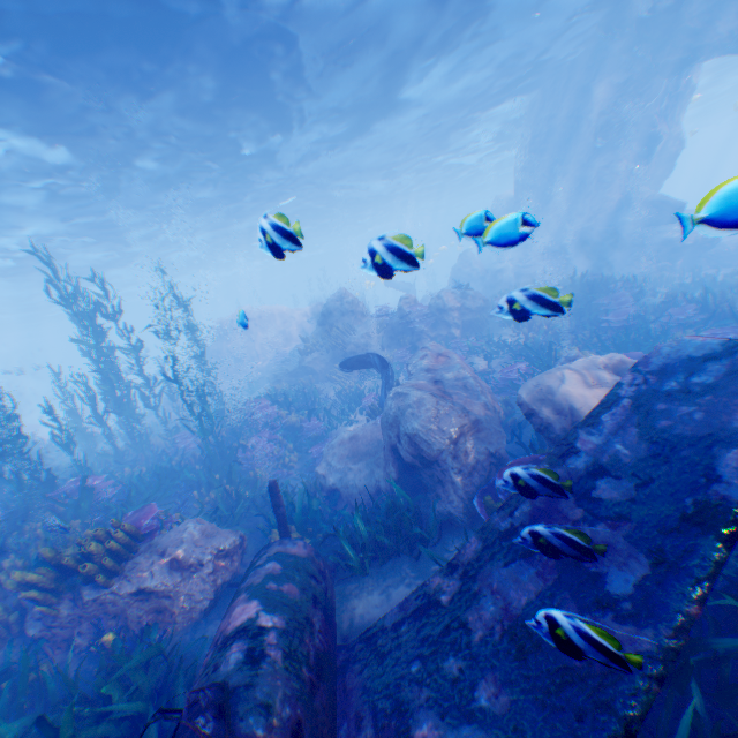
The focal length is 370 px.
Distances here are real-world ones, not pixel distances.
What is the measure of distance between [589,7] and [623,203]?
9.87 metres

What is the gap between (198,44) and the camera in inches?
441

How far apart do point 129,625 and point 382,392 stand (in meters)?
7.20

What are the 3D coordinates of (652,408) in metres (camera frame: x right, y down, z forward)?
(3.31, 0.47, 4.32)

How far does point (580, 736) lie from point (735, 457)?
105 inches

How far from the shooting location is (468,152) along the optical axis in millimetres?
31016

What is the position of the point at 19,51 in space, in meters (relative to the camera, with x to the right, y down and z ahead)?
(-9.19, -8.34, 9.69)

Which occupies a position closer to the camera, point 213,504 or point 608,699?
point 608,699

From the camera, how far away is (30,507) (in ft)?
28.9

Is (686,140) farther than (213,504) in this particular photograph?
Yes

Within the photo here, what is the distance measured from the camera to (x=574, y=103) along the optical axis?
2059 cm

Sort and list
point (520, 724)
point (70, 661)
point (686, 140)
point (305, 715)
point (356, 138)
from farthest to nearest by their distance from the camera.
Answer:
point (686, 140), point (356, 138), point (70, 661), point (305, 715), point (520, 724)

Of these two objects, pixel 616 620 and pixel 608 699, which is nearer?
pixel 608 699

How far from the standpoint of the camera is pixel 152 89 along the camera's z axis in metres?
12.5

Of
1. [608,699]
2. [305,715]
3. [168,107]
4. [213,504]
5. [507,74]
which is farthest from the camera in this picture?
[507,74]

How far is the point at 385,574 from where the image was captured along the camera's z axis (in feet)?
19.6

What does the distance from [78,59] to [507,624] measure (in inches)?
643

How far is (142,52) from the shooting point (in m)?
10.9

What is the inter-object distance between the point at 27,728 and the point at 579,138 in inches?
1167

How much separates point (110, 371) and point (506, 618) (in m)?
14.7

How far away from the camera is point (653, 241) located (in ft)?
65.4

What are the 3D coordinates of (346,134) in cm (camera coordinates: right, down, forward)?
(-125, -1304, 2050)

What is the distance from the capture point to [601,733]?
99.7 inches
